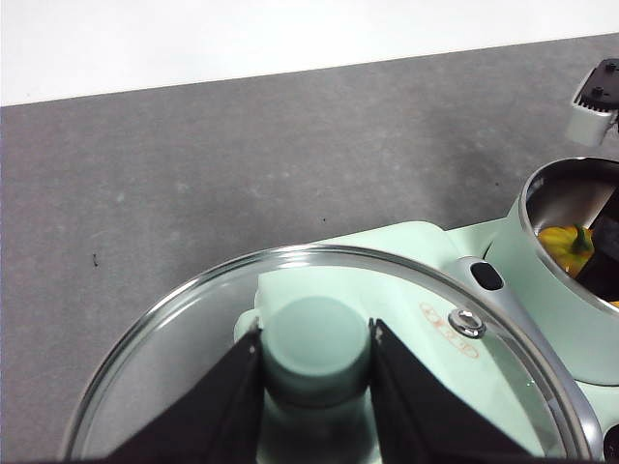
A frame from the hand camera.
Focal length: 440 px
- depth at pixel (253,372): 0.095 m
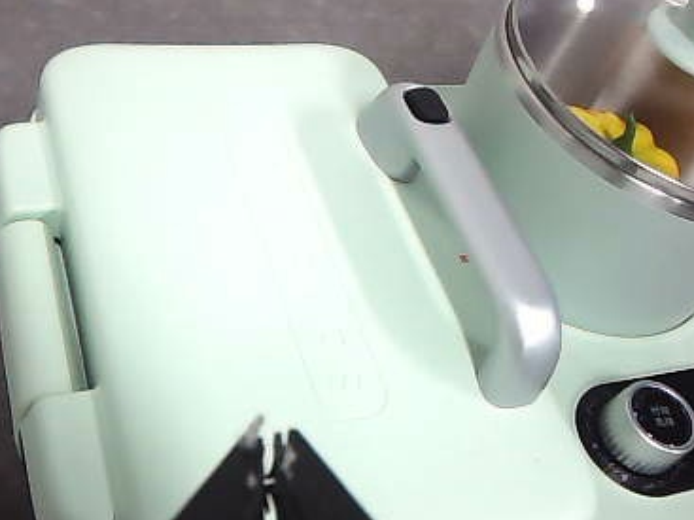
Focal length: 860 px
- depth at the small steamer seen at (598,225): 0.358 m
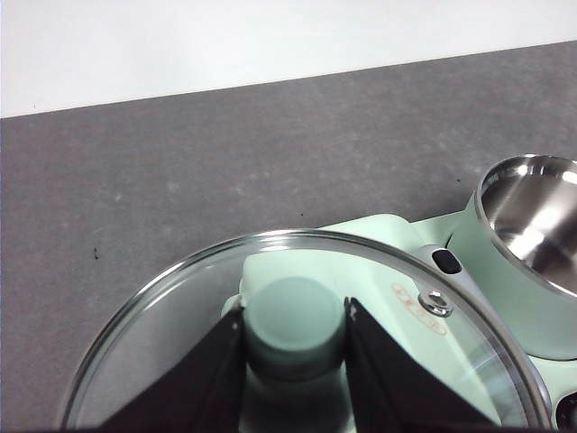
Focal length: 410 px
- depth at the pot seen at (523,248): 0.394 m
